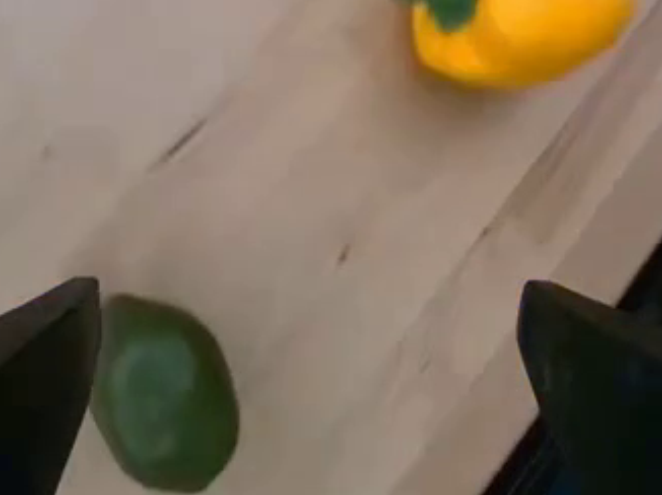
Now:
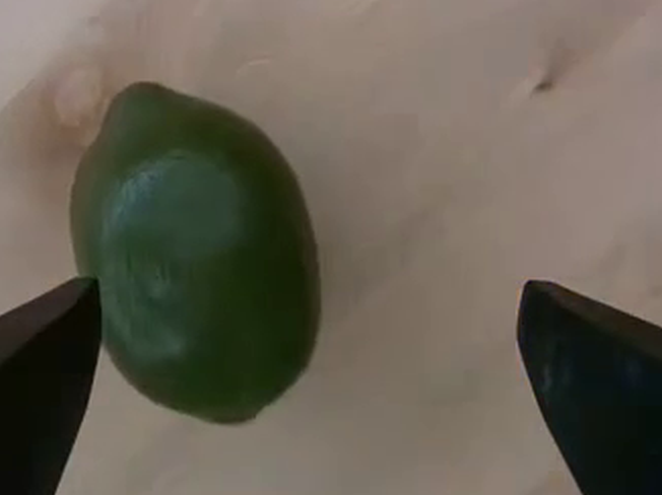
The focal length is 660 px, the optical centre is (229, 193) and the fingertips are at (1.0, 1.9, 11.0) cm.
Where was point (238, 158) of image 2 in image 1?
[186, 334]
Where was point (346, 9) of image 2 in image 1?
[227, 229]
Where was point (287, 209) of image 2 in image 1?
[216, 358]
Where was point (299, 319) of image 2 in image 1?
[229, 423]
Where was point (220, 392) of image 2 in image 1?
[189, 475]
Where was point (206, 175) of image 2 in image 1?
[170, 347]
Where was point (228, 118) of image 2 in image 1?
[175, 311]
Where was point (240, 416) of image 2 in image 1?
[199, 487]
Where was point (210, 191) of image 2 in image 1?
[174, 357]
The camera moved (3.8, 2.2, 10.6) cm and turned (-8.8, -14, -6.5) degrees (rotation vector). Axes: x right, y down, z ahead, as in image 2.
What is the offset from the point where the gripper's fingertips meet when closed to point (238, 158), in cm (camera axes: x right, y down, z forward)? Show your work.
Match in image 1: (186, 334)
Lens distortion: small
Without the rotation = (186, 334) rotated by (8.8, 14, 6.5) degrees = (338, 235)
Disparity in x = 338 − 238 = 100 px
Pixels from centre = 338 − 229 = 109 px
Depth = (focal length × move right − pixels from centre × move ahead) ÷ disparity = (660 × 3.8 − 109 × 10.6) ÷ 100 = (2508 − 1155.4) ÷ 100 = 1352.6 ÷ 100 = 13.5 cm
Right of the camera = (x − centre x) × depth ÷ focal length = (238 − 229) × 13.5 ÷ 660 = 0.2 cm
Down from the camera = (y − centre y) × depth ÷ focal length = (158 − 193) × 13.5 ÷ 660 = -0.7 cm
From the fingertips = (right, down, depth) − fingertips = (0.2, -0.7, 13.5) − (1.0, 1.9, 11.0) = (-0.8, -2.6, 2.5) cm
If I closed now, would that point be between the fingertips? no
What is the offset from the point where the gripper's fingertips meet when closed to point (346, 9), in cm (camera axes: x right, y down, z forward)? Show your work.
Match in image 1: (227, 229)
Lens distortion: small
Without the rotation = (227, 229) rotated by (8.8, 14, 6.5) degrees = (393, 136)
Disparity in y = 136 − 9 = 127 px
Pixels from centre = 136 − 193 = -57 px
Depth = (focal length × move down − pixels from centre × move ahead) ÷ disparity = (660 × 2.2 − (-57) × 10.6) ÷ 127 = (1452 − (-604.2)) ÷ 127 = 2056.2 ÷ 127 = 16.2 cm
Right of the camera = (x − centre x) × depth ÷ focal length = (346 − 229) × 16.2 ÷ 660 = 2.9 cm
Down from the camera = (y − centre y) × depth ÷ focal length = (9 − 193) × 16.2 ÷ 660 = -4.5 cm
From the fingertips = (right, down, depth) − fingertips = (2.9, -4.5, 16.2) − (1.0, 1.9, 11.0) = (1.9, -6.4, 5.2) cm
If I closed now, would that point be between the fingertips? no
